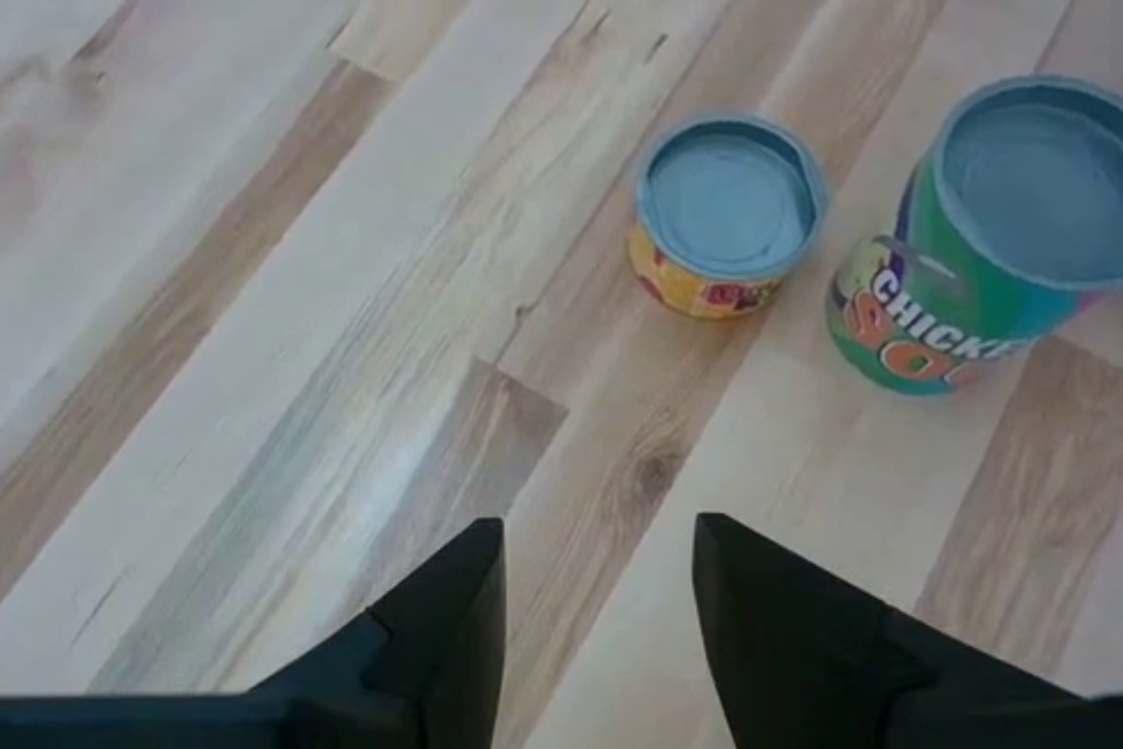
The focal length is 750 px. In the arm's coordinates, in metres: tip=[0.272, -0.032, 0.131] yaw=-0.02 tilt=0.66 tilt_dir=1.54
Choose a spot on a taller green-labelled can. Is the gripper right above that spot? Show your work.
Taller green-labelled can: pixel (1030, 230)
Going straight down, the gripper lands at: (561, 610)
Error right in the image: about 0.122 m
Error up in the image: about 0.091 m
Image right, in the arm's axes = (cos(yaw), sin(yaw)) = (cos(-0.02), sin(-0.02)) = (1.000, -0.020)
Image up, in the arm's axes = (-sin(yaw), cos(yaw)) = (0.020, 1.000)
Move = error right * image right + error up * image up = 0.122 * (1.000, -0.020) + 0.091 * (0.020, 1.000) = (0.124, 0.089) m
New position = tip + move = (0.272, -0.032) + (0.124, 0.089) = (0.396, 0.057) m
Distance to move = sqrt(0.124^2 + 0.089^2) = 0.153 m
Lined up (within 0.02 m)? 0.153 >= 0.02, so no
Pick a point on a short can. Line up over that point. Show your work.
Short can: pixel (729, 218)
Going straight down, the gripper lands at: (561, 610)
Error right in the image: about 0.058 m
Error up in the image: about 0.128 m
Image right, in the arm's axes = (cos(yaw), sin(yaw)) = (cos(-0.02), sin(-0.02)) = (1.000, -0.020)
Image up, in the arm's axes = (-sin(yaw), cos(yaw)) = (0.020, 1.000)
Move = error right * image right + error up * image up = 0.058 * (1.000, -0.020) + 0.128 * (0.020, 1.000) = (0.061, 0.127) m
New position = tip + move = (0.272, -0.032) + (0.061, 0.127) = (0.333, 0.095) m
Distance to move = sqrt(0.061^2 + 0.127^2) = 0.141 m
Lined up before moving (within 0.02 m)? 0.141 >= 0.02, so no
